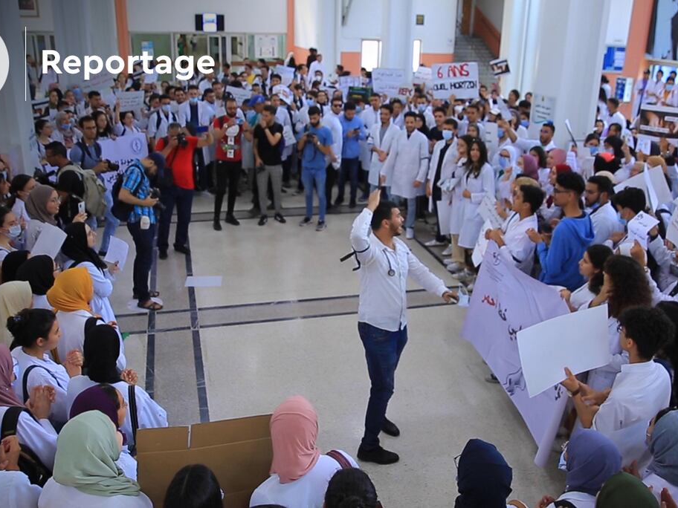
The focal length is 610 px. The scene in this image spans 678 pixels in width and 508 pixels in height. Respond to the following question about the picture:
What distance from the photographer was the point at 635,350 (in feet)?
9.76

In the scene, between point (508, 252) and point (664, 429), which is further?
point (508, 252)

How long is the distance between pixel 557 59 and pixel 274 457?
8.10m

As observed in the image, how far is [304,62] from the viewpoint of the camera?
23142mm

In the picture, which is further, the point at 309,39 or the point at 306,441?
the point at 309,39

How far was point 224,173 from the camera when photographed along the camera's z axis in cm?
874

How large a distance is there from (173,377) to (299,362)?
1072mm

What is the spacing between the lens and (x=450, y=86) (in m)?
9.46

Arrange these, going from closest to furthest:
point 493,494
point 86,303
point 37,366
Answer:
point 493,494 → point 37,366 → point 86,303

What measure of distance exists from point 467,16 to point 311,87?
11789 millimetres

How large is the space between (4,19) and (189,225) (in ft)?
11.0

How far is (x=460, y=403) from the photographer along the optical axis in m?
4.80

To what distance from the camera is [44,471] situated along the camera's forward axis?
2737 mm

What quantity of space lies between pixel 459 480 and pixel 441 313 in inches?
160

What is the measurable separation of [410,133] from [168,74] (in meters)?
17.9

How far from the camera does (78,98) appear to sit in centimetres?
1144

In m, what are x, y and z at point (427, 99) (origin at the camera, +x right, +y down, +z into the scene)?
(1.66, -2.92, 11.44)

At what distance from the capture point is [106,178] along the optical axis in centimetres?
727

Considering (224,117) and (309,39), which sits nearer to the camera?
(224,117)

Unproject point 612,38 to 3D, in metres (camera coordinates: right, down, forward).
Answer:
(7.67, -6.04, 16.92)

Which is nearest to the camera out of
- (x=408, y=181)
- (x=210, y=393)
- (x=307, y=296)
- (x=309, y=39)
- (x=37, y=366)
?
(x=37, y=366)

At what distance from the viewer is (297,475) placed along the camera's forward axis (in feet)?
7.97

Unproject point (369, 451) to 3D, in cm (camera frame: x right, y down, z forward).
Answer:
(21, 133, 407)
